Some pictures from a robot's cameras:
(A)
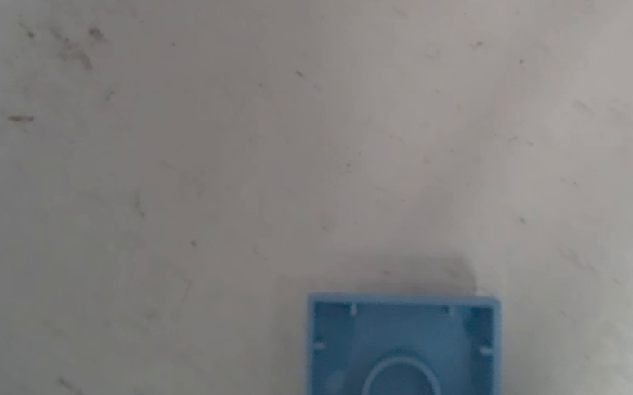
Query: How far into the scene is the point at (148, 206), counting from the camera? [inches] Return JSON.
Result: {"result_in": 4.3}
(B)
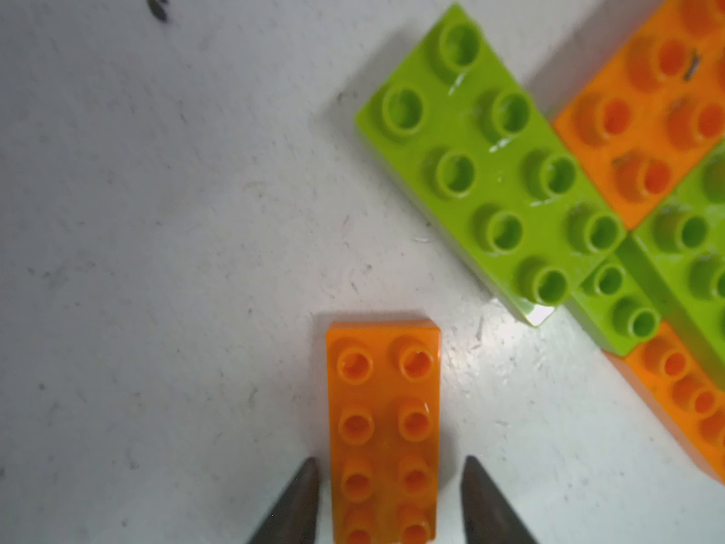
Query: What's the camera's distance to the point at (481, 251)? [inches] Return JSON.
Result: {"result_in": 2.8}
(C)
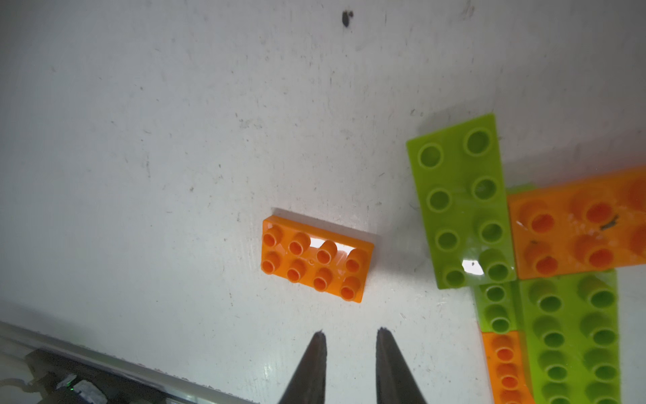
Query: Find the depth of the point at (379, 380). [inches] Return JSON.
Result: {"result_in": 3.1}
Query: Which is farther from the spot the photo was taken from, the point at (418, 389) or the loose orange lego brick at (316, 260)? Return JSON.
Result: {"result": "loose orange lego brick at (316, 260)"}
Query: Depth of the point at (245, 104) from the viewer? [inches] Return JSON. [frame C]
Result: {"result_in": 4.7}
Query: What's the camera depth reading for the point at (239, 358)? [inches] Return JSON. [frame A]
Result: {"result_in": 4.1}
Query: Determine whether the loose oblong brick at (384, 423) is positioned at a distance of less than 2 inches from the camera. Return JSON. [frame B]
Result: {"result": false}
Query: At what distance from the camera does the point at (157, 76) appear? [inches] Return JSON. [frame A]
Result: {"result_in": 4.3}
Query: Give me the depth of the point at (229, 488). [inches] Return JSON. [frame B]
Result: {"result_in": 3.5}
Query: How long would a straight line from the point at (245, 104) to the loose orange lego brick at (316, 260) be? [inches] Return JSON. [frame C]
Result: {"result_in": 3.3}
